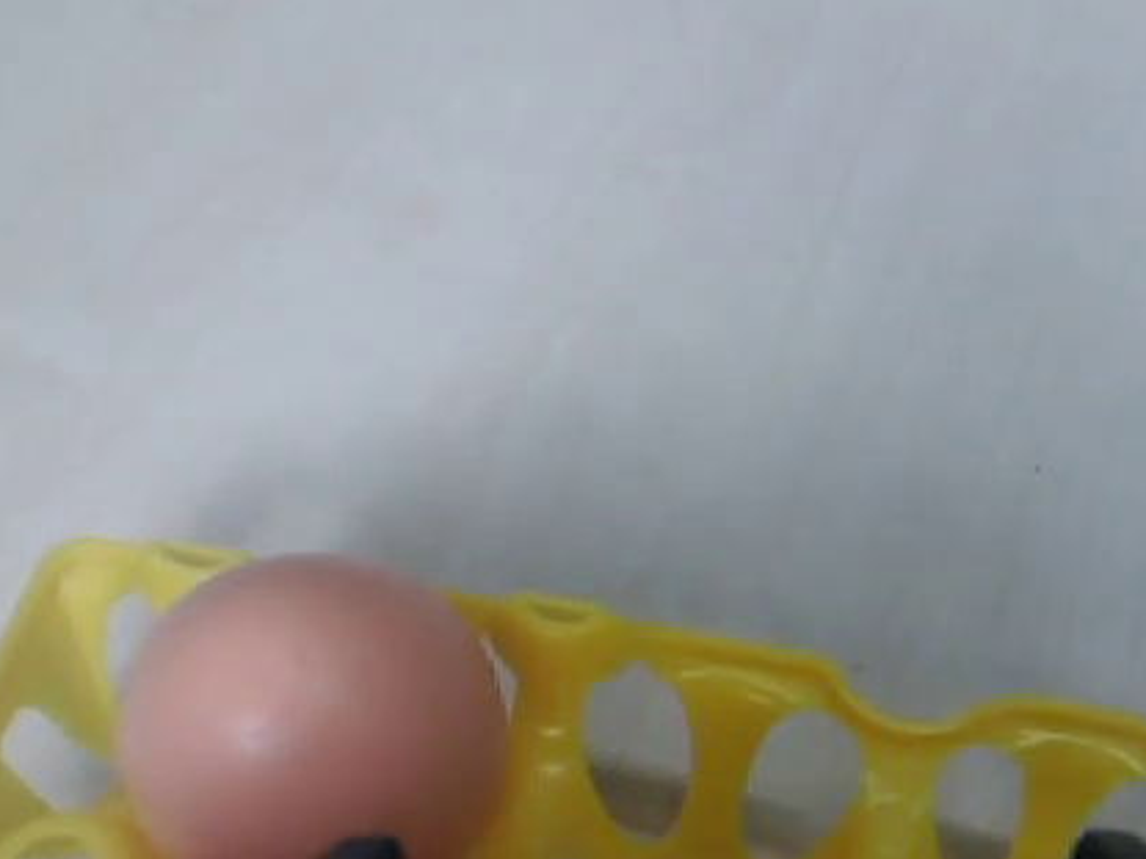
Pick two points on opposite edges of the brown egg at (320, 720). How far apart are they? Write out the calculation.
True span ≈ 4.1 cm
Edge pixels: (120, 743), (502, 700)
Span in pixels = √((502 - 120)² + (743 - 700)²) = 384 px
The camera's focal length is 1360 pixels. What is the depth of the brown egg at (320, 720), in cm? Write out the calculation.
Distance from the camera = focal length × true span / span in pixels = 1360 × 4.1 / 384 = 14.5 cm
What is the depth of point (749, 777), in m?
0.191
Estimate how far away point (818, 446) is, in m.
0.255
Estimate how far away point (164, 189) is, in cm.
28.1
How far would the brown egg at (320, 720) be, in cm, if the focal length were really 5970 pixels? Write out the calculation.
Distance from the camera = focal length × true span / span in pixels = 5970 × 4.1 / 384 = 63.7 cm
